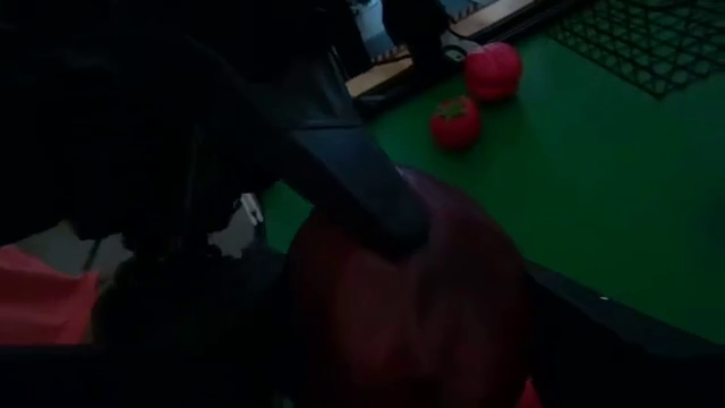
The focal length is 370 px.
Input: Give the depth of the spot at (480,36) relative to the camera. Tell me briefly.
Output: Looks like 0.666 meters.
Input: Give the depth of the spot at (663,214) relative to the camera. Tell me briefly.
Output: Looks like 0.339 meters.
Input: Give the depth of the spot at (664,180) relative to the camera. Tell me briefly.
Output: Looks like 0.361 meters.
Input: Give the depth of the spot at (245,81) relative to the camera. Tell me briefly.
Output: Looks like 0.089 meters.
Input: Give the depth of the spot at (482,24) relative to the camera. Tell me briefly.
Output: Looks like 0.690 meters.
